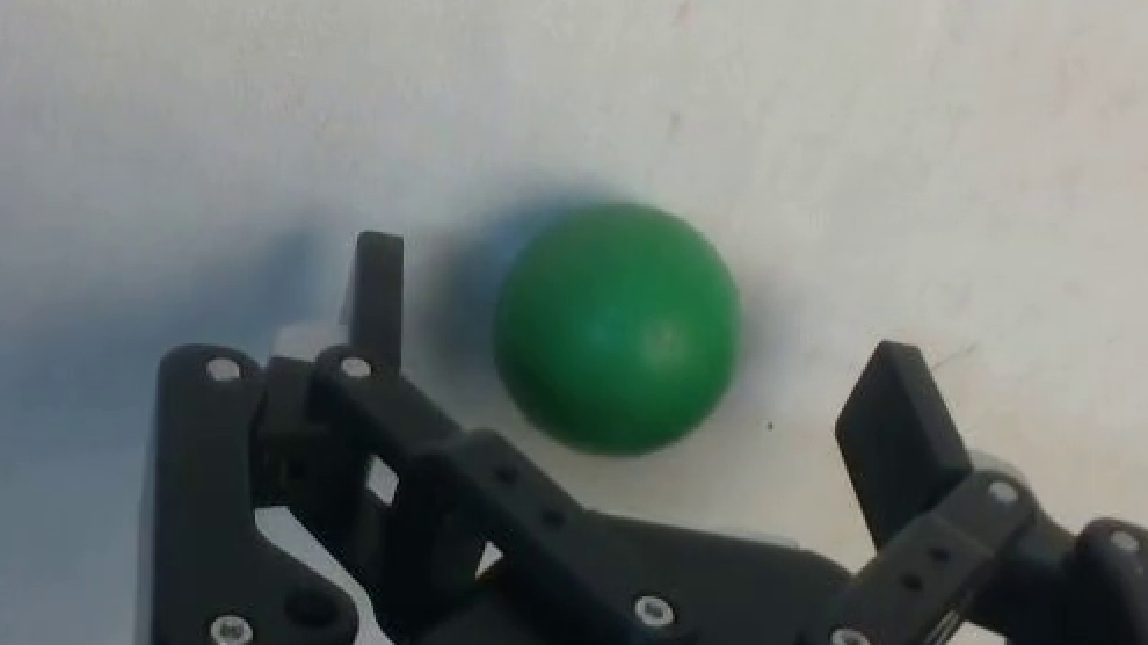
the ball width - 1.7 inches
